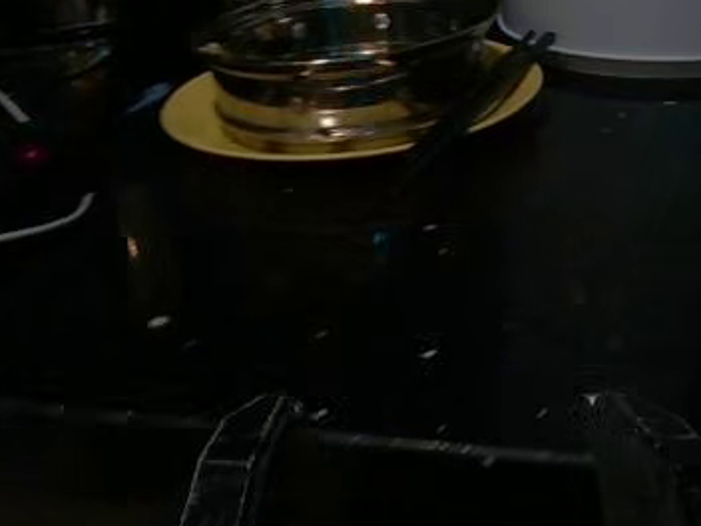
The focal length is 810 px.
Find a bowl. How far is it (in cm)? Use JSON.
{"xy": [357, 64], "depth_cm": 40.2}
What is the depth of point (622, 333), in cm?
28.1
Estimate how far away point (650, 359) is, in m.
0.27
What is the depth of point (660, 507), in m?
0.09
